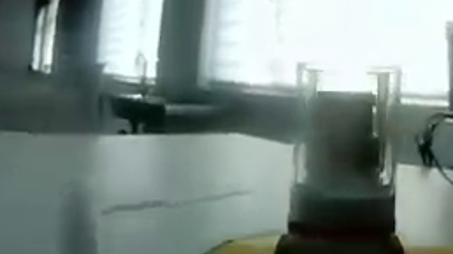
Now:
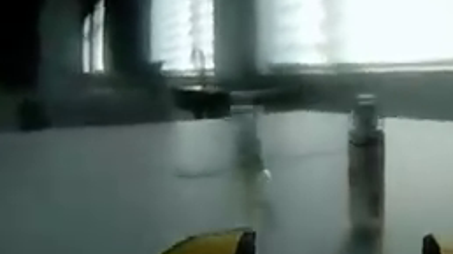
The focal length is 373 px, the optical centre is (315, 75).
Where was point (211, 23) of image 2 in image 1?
[158, 30]
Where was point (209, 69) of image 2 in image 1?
[151, 77]
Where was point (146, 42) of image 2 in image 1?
[93, 42]
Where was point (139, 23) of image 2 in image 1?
[88, 22]
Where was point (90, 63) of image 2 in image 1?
[40, 57]
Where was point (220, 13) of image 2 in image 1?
[168, 20]
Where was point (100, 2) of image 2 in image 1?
out of view
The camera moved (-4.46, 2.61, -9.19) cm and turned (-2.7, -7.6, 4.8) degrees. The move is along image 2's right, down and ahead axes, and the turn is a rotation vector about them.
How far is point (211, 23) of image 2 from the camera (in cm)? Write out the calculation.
In image 1: (158, 30)
Lens distortion: too large to triangulate
Depth ≈ 295.9 cm
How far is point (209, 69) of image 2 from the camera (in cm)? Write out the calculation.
In image 1: (151, 77)
Lens distortion: too large to triangulate
Depth ≈ 298.9 cm
